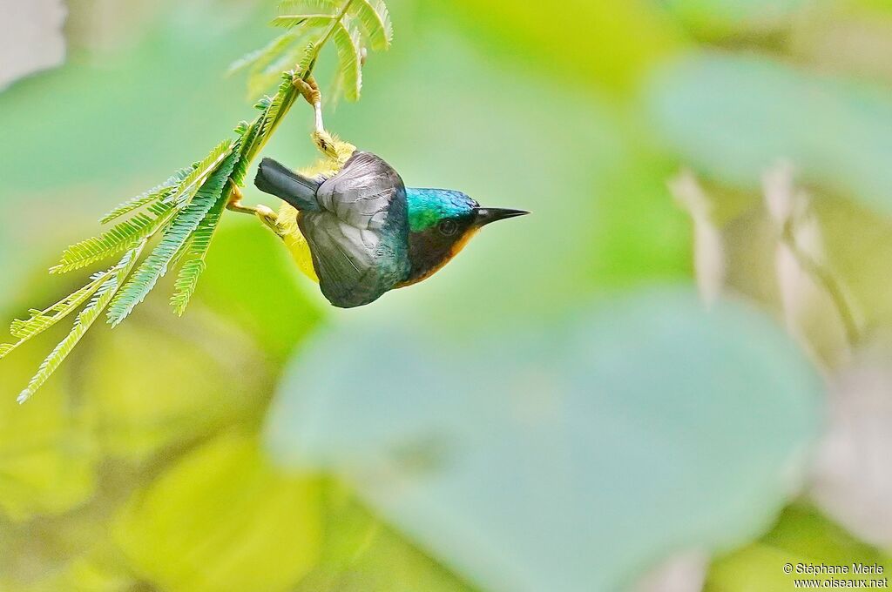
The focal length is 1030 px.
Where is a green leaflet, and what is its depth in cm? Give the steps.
Pixel: (171, 243)
Opposite edges: (110, 323), (236, 151)
Span in pixels = sqrt((236 - 110)^2 + (323 - 151)^2) = 213 px
Real span: about 6.4 cm
Distance from the camera = focal length * real span / span in pixels = 1030 * 6.4 / 213 = 30.9 cm
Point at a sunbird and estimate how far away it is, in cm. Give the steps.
Pixel: (375, 225)
Opposite edges: (257, 187), (522, 214)
Span in pixels = sqrt((522 - 257)^2 + (214 - 187)^2) = 266 px
Real span: about 10.0 cm
Distance from the camera = focal length * real span / span in pixels = 1030 * 10.0 / 266 = 38.7 cm
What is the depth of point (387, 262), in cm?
39.1
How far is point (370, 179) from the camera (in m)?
0.385
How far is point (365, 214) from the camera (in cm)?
38.1
